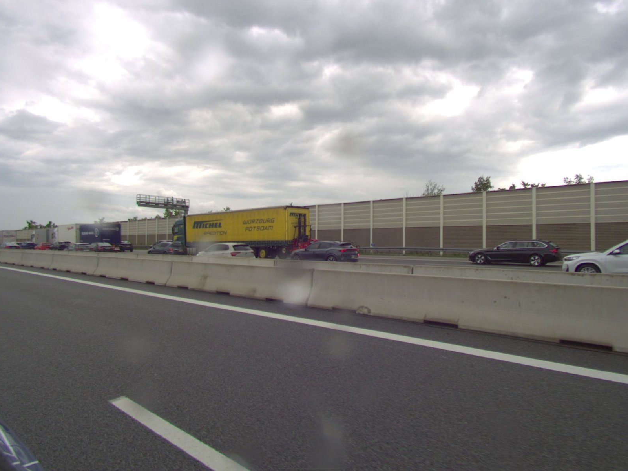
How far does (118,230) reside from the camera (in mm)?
51525

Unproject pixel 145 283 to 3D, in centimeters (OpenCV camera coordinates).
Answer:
(-574, 157, 1323)

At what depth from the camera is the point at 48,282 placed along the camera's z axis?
560 inches

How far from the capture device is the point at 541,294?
5734 millimetres

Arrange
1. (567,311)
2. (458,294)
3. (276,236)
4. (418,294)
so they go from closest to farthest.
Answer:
(567,311) → (458,294) → (418,294) → (276,236)

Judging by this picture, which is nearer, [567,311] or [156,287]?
[567,311]

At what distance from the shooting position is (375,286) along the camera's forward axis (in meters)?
7.51

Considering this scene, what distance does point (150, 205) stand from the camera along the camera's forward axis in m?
58.9

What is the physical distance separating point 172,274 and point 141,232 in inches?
2872

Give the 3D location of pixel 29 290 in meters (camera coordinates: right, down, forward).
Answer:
(-8.67, 1.62, 11.83)

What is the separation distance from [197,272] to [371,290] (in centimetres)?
603

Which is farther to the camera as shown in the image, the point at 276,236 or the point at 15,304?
the point at 276,236

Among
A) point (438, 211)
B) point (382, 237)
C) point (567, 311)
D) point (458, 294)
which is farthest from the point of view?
point (382, 237)

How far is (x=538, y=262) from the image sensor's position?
2163 cm

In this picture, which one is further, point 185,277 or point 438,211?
point 438,211

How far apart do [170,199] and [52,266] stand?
42731mm

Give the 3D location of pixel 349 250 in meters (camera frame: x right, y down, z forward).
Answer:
(1.93, 0.79, 21.37)

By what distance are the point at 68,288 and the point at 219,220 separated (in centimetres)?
2209

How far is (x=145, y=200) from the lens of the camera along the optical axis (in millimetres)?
59005

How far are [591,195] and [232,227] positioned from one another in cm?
2839

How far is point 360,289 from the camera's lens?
773cm

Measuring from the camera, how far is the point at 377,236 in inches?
1681

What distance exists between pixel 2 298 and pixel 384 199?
1426 inches
